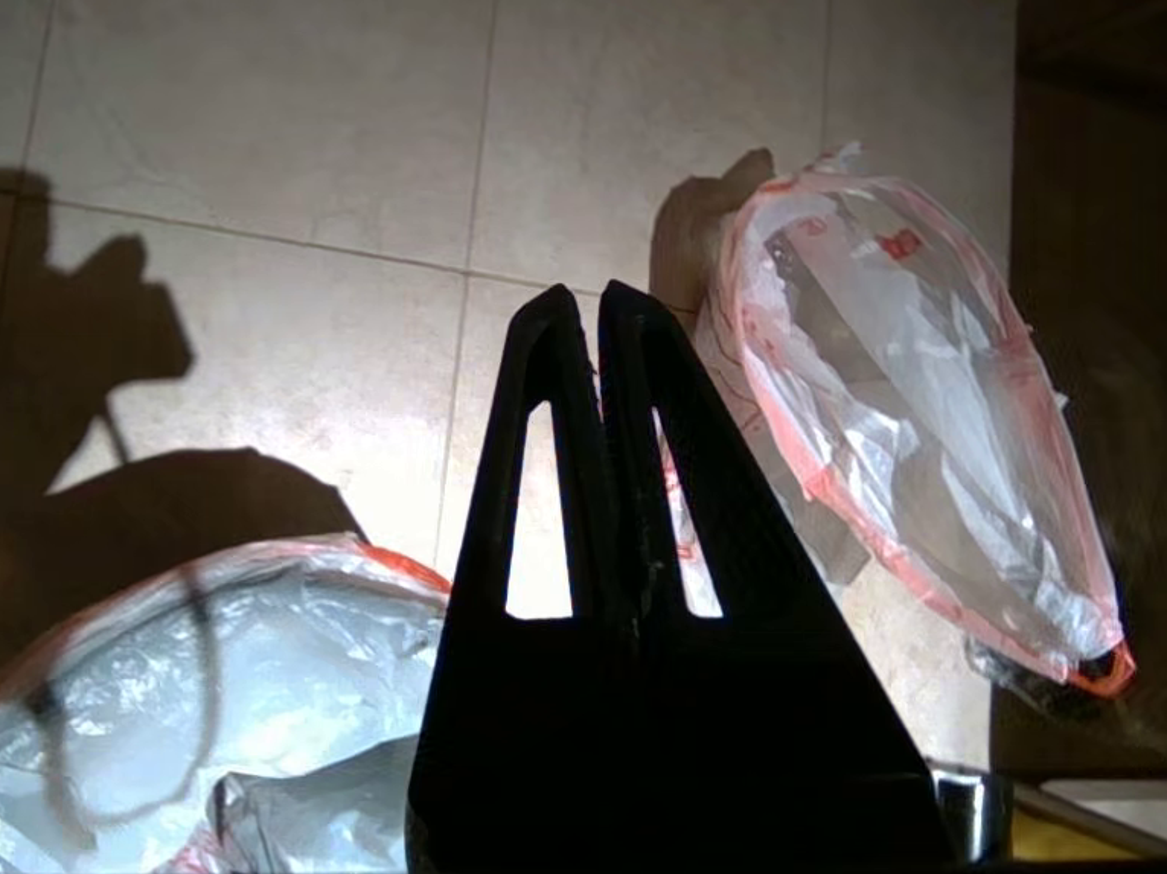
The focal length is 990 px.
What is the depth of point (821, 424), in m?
0.660
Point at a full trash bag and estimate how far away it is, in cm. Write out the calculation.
Position in the image: (913, 411)
Endpoints: (779, 178), (1041, 675)
Span in pixels = √((1041 − 779)² + (675 − 178)²) = 562 px
Physical span ≈ 34.9 cm
Depth = focal length × physical span ÷ span in pixels = 990 × 34.9 ÷ 562 = 61.5 cm
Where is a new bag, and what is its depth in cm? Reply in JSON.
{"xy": [136, 716], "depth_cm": 40.2}
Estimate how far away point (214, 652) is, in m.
0.406
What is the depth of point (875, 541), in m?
0.628
